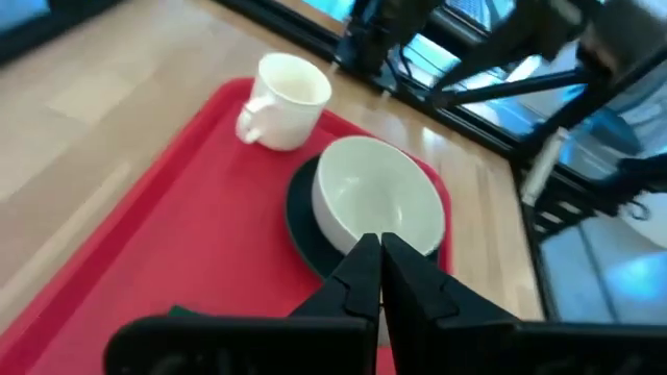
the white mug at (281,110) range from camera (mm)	374
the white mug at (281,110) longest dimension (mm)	117
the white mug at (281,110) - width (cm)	8.0
